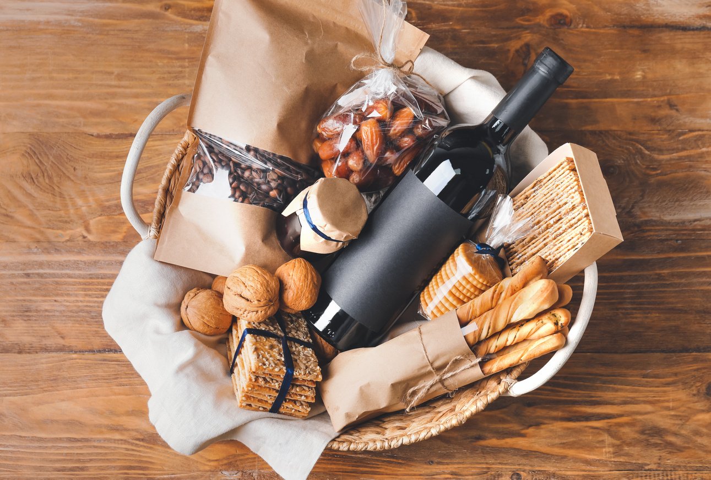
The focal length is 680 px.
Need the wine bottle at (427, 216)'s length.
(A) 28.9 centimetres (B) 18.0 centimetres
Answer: (A)
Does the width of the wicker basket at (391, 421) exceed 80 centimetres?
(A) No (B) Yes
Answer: (A)
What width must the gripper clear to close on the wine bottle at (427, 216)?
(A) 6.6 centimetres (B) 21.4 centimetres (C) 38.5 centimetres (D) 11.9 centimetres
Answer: (A)
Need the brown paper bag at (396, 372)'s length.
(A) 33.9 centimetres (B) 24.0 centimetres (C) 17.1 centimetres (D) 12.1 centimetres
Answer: (D)
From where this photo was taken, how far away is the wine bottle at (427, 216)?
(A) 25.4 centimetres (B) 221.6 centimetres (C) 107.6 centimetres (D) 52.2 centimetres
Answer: (D)
